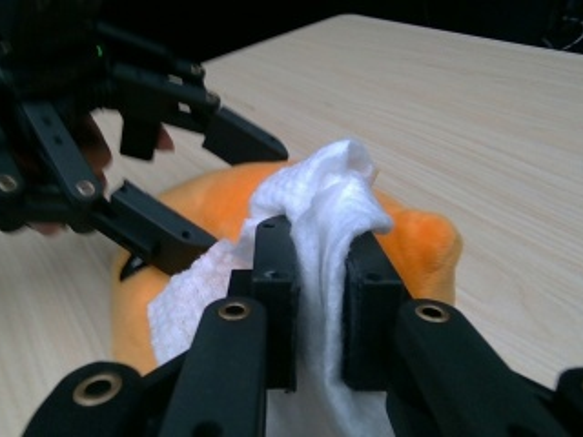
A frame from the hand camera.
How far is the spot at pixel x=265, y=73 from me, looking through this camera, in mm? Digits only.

488

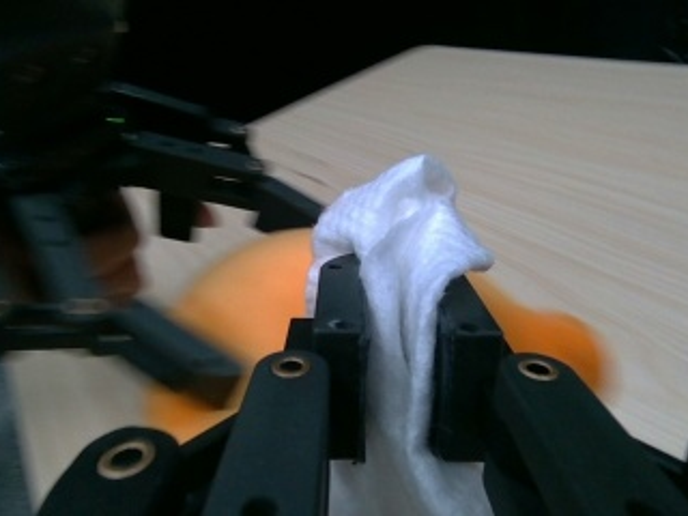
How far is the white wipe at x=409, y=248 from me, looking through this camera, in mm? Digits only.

88

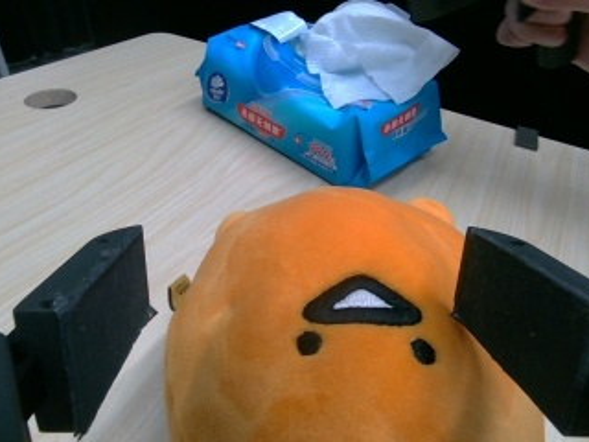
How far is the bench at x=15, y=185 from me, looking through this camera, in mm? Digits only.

282

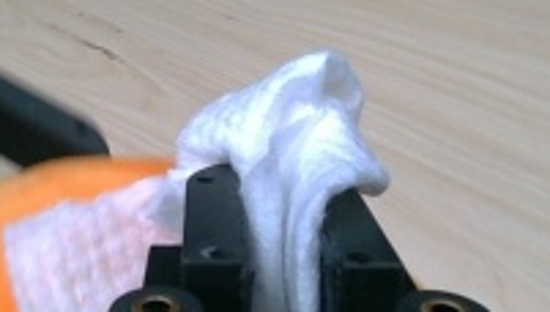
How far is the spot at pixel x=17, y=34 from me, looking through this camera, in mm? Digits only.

428

